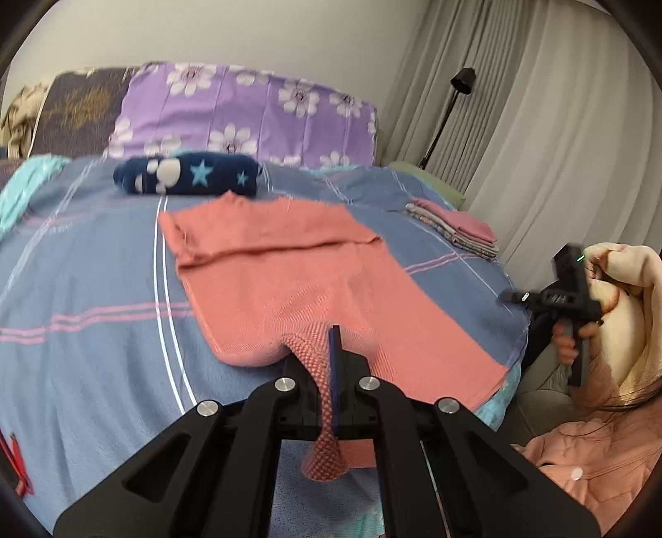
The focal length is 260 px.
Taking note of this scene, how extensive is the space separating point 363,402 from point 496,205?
1480 mm

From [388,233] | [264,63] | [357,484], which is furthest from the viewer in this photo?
[264,63]

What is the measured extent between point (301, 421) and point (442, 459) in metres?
0.041

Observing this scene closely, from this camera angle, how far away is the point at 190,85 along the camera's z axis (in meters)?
0.839

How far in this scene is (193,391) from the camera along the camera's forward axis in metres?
0.178

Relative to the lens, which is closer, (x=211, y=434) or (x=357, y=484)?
(x=211, y=434)

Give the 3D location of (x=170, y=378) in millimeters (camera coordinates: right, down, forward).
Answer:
(-139, 96, 178)

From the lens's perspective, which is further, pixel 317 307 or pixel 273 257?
pixel 273 257

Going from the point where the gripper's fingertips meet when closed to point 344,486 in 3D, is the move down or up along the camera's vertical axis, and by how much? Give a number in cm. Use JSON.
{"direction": "down", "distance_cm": 13.8}

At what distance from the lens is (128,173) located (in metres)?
0.416

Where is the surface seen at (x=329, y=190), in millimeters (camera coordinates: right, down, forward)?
(8, -317, 987)

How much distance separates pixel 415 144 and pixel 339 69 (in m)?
0.726

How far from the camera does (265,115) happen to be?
1.086 meters

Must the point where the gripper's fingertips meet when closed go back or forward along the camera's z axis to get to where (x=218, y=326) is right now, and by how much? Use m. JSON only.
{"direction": "forward", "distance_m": 0.107}

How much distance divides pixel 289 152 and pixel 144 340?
120.3 cm

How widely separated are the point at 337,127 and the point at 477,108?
0.859 metres

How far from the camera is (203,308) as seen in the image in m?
0.249

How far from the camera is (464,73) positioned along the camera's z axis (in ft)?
3.006

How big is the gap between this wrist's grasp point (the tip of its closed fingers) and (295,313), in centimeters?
15.8

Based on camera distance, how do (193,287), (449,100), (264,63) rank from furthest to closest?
(449,100), (264,63), (193,287)

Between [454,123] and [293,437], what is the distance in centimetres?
170.4

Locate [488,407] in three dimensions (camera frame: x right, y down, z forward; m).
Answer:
(0.201, 0.174, 0.238)

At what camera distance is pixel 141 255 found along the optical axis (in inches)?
11.17

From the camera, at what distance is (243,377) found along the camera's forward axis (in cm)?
20.8

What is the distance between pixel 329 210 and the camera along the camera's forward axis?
542mm

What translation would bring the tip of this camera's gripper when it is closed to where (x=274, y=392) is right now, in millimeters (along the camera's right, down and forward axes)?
(-16, 3, -61)

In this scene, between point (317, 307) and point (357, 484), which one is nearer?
point (357, 484)
